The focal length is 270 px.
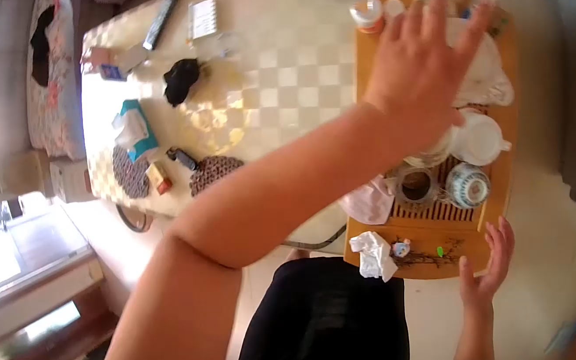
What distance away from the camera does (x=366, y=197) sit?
0.500m

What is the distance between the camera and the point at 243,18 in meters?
0.541

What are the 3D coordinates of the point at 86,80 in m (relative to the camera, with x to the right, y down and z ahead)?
(-0.813, -0.365, 0.801)

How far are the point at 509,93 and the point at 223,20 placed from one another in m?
0.629

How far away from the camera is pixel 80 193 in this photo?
1.242 meters

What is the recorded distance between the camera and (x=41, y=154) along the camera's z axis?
4.112 ft

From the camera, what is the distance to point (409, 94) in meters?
0.171

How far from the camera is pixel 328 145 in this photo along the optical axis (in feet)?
0.619

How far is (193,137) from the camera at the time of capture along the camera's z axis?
2.227ft

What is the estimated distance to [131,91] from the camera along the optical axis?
2.383ft

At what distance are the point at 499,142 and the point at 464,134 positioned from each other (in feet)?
0.244

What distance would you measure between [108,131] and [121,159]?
4.85 inches

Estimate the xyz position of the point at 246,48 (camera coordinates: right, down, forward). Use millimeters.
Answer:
(-98, -302, 564)

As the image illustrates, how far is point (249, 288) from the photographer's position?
4.473 ft

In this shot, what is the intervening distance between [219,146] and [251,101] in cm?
14.2

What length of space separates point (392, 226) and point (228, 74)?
500 mm

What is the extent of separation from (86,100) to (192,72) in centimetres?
62.8

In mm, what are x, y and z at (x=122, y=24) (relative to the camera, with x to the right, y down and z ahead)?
(-584, -514, 686)
